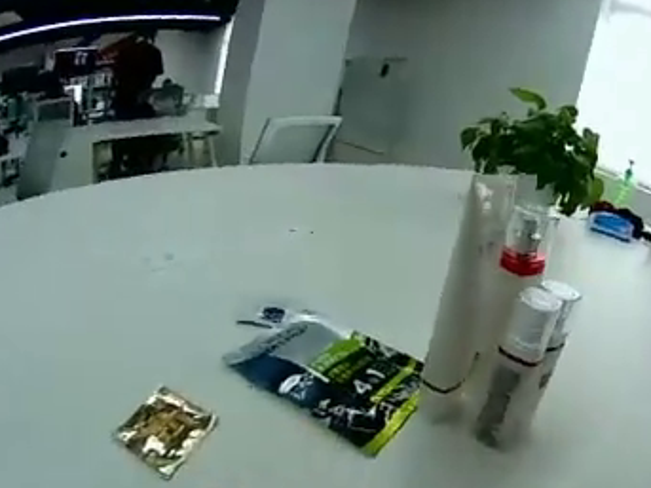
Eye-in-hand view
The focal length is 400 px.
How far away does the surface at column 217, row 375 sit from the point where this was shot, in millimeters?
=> about 322 millimeters
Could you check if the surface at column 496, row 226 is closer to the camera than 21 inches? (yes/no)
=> yes
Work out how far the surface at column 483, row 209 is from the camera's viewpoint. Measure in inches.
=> about 8.7 inches
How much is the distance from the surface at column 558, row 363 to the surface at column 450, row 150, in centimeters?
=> about 278.2 centimeters
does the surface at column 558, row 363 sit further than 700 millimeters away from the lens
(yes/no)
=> no
